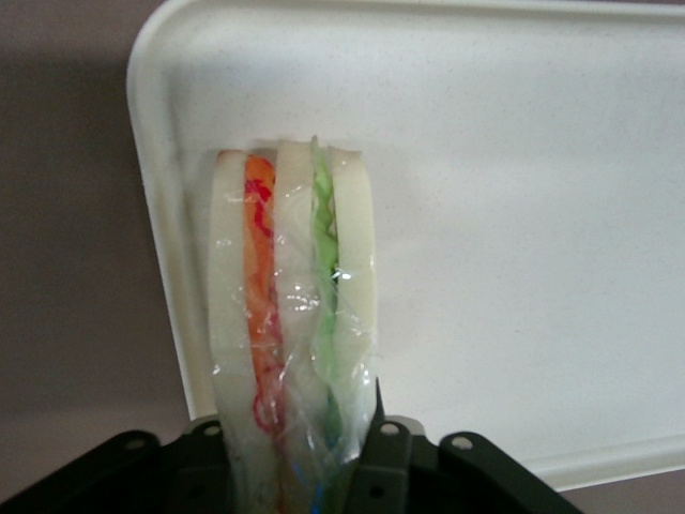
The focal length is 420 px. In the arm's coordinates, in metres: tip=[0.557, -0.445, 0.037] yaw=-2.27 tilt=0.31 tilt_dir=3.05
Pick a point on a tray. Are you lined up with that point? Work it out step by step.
Tray: pixel (514, 214)
Spot straight below the gripper: (305, 345)
Error right in the image ≈ 0.095 m
Error up in the image ≈ 0.058 m
Image right, in the arm's axes = (cos(yaw), sin(yaw)) = (cos(-2.27), sin(-2.27)) = (-0.644, -0.765)
Image up, in the arm's axes = (-sin(yaw), cos(yaw)) = (0.765, -0.644)
Move = error right * image right + error up * image up = 0.095 * (-0.644, -0.765) + 0.058 * (0.765, -0.644) = (-0.017, -0.110) m
New position = tip + move = (0.557, -0.445) + (-0.017, -0.110) = (0.540, -0.555) m
Length of the move = sqrt((-0.017)^2 + (-0.110)^2) = 0.111 m
Lined up (within 0.02 m)? 0.111 >= 0.02, so no
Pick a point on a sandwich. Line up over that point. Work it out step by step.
Sandwich: pixel (291, 311)
Spot straight below the gripper: (305, 345)
Error right in the image ≈ -0.009 m
Error up in the image ≈ 0.057 m
Image right, in the arm's axes = (cos(yaw), sin(yaw)) = (cos(-2.27), sin(-2.27)) = (-0.644, -0.765)
Image up, in the arm's axes = (-sin(yaw), cos(yaw)) = (0.765, -0.644)
Move = error right * image right + error up * image up = -0.009 * (-0.644, -0.765) + 0.057 * (0.765, -0.644) = (0.049, -0.030) m
New position = tip + move = (0.557, -0.445) + (0.049, -0.030) = (0.606, -0.475) m
Length of the move = sqrt(0.049^2 + (-0.030)^2) = 0.057 m
Already lined up (within 0.02 m)? 0.057 >= 0.02, so no
